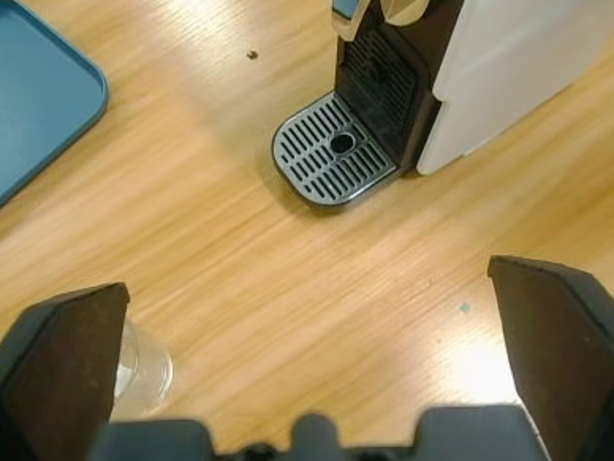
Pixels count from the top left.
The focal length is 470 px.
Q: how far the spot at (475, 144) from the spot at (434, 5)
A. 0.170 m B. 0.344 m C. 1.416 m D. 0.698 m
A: A
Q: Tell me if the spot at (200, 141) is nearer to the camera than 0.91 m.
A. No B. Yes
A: B
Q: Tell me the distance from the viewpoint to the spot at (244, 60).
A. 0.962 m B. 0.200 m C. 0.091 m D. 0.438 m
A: D
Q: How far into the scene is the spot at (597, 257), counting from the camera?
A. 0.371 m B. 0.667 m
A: A
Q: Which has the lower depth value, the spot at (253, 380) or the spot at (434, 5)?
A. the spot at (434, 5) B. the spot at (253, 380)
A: A
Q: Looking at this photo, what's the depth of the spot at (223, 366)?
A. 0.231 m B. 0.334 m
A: B
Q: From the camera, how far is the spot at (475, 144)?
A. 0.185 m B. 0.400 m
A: B
